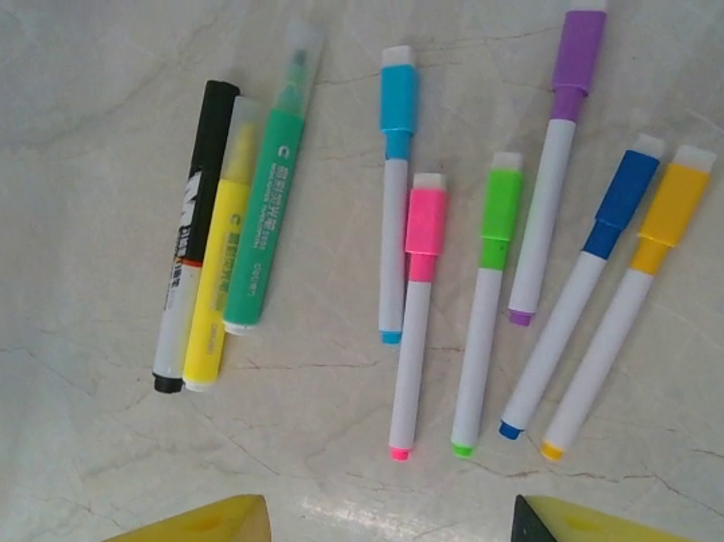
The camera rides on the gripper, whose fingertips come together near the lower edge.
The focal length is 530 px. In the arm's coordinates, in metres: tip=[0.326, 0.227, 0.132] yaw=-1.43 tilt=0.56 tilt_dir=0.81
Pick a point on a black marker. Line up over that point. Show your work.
Black marker: at (191, 227)
Where the gripper would land: (501, 409)
Error right in the picture ≈ -0.135 m
Error up in the picture ≈ 0.077 m
Picture right, in the arm's axes = (cos(yaw), sin(yaw)) = (cos(-1.43), sin(-1.43)) = (0.140, -0.990)
Picture up, in the arm's axes = (-sin(yaw), cos(yaw)) = (0.990, 0.140)
Move = error right × picture right + error up × picture up = -0.135 × (0.140, -0.990) + 0.077 × (0.990, 0.140) = (0.057, 0.144) m
New position = tip + move = (0.326, 0.227) + (0.057, 0.144) = (0.383, 0.371) m
Length of the move = √(0.057² + 0.144²) = 0.155 m
Already lined up (within 0.02 m)? 0.155 ≥ 0.02, so no
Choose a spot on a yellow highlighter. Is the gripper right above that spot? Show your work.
Yellow highlighter: at (220, 260)
Where the gripper would land: (501, 409)
Error right in the picture ≈ -0.122 m
Error up in the picture ≈ 0.061 m
Picture right, in the arm's axes = (cos(yaw), sin(yaw)) = (cos(-1.43), sin(-1.43)) = (0.140, -0.990)
Picture up, in the arm's axes = (-sin(yaw), cos(yaw)) = (0.990, 0.140)
Move = error right × picture right + error up × picture up = -0.122 × (0.140, -0.990) + 0.061 × (0.990, 0.140) = (0.043, 0.129) m
New position = tip + move = (0.326, 0.227) + (0.043, 0.129) = (0.369, 0.356) m
Length of the move = √(0.043² + 0.129²) = 0.136 m
Lined up (within 0.02 m)? 0.136 ≥ 0.02, so no
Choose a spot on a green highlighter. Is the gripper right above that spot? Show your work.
Green highlighter: at (267, 200)
Where the gripper would land: (501, 409)
Error right in the picture ≈ -0.096 m
Error up in the picture ≈ 0.085 m
Picture right, in the arm's axes = (cos(yaw), sin(yaw)) = (cos(-1.43), sin(-1.43)) = (0.140, -0.990)
Picture up, in the arm's axes = (-sin(yaw), cos(yaw)) = (0.990, 0.140)
Move = error right × picture right + error up × picture up = -0.096 × (0.140, -0.990) + 0.085 × (0.990, 0.140) = (0.071, 0.107) m
New position = tip + move = (0.326, 0.227) + (0.071, 0.107) = (0.397, 0.334) m
Length of the move = √(0.071² + 0.107²) = 0.128 m
Lined up (within 0.02 m)? 0.128 ≥ 0.02, so no
